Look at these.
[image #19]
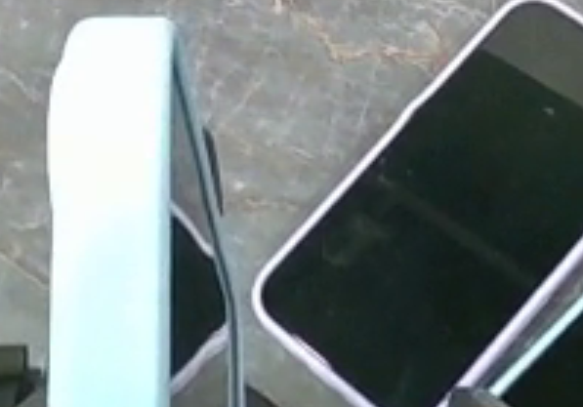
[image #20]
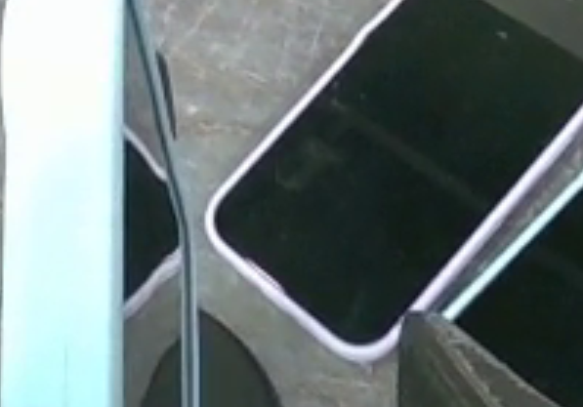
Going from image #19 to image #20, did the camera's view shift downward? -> yes
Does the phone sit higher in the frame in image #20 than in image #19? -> yes
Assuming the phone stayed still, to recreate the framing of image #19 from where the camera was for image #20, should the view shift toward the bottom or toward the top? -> toward the top
